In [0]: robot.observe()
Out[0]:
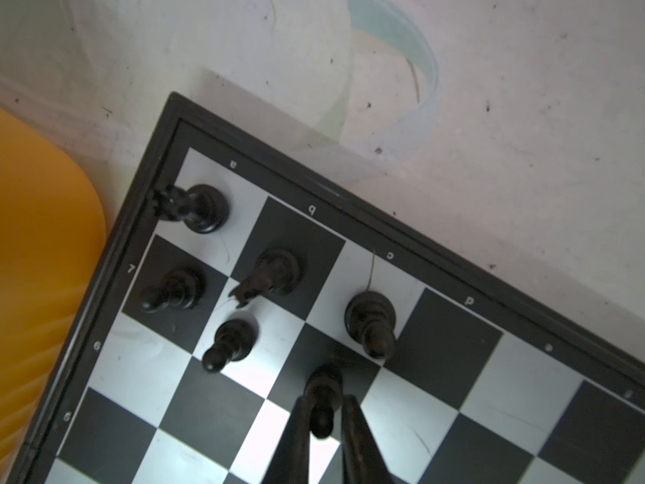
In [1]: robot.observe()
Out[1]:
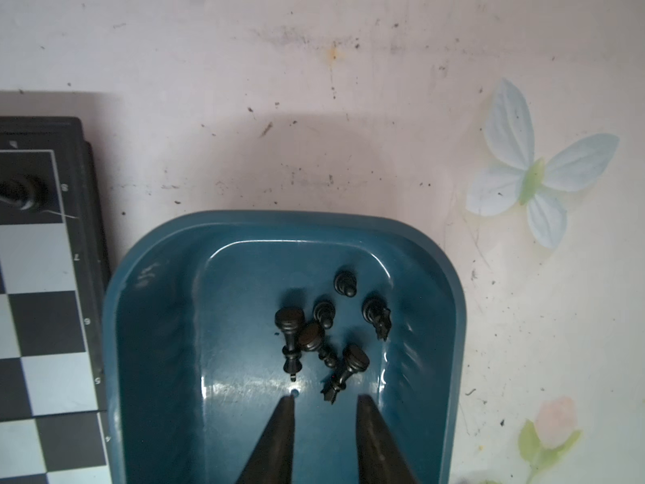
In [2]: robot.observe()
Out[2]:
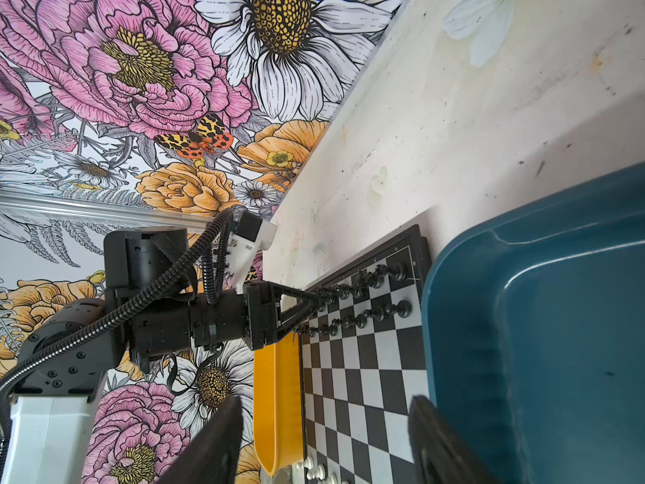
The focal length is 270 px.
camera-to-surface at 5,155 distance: 579 mm
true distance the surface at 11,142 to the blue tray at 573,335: 890 mm
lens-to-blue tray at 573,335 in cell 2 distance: 157 mm
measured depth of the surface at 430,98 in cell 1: 182 mm
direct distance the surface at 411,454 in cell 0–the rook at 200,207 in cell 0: 125 mm
